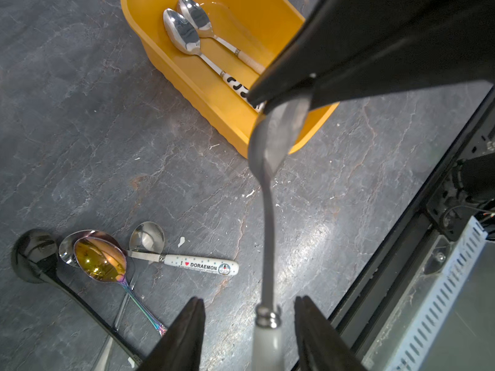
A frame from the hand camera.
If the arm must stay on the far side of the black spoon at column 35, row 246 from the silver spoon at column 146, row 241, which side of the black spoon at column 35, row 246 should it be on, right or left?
Left.

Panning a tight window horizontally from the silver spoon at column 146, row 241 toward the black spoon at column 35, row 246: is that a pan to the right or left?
Left.

